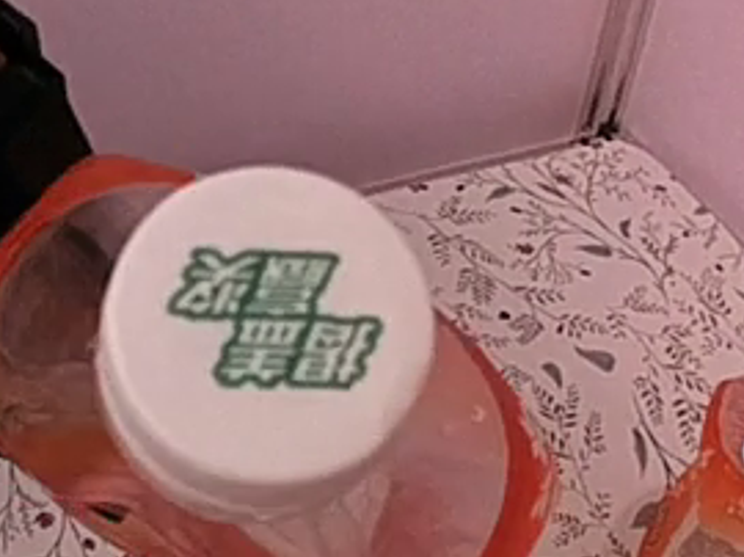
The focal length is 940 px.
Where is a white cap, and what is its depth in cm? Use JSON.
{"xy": [268, 329], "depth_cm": 7.6}
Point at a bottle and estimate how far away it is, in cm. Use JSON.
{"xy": [720, 517], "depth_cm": 39.2}
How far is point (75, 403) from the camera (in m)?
0.115
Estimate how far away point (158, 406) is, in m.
0.075
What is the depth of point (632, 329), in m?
0.648
